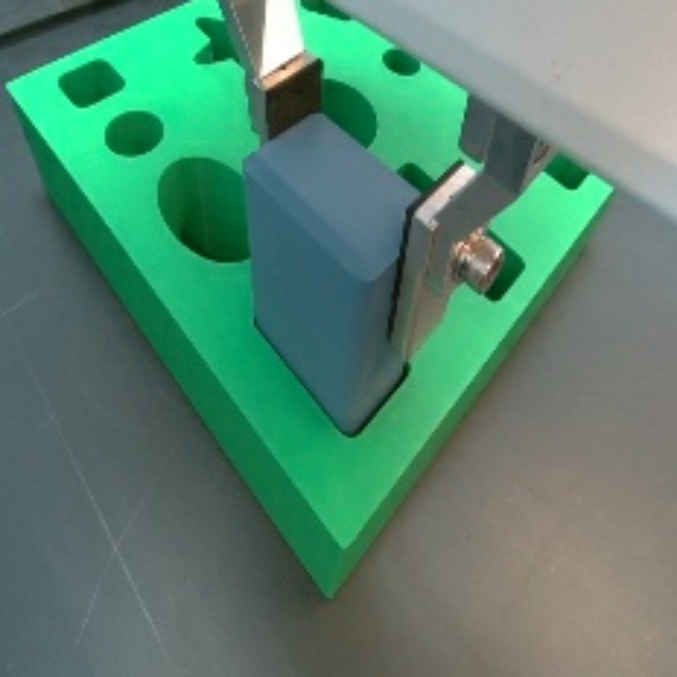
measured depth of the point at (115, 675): 15 cm
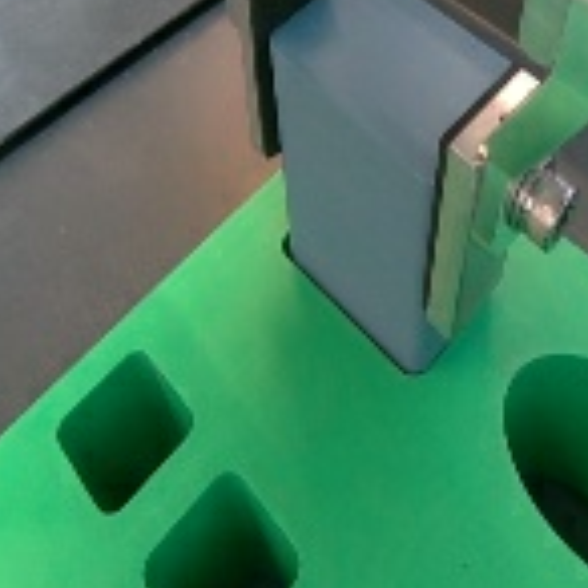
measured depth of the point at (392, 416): 15 cm
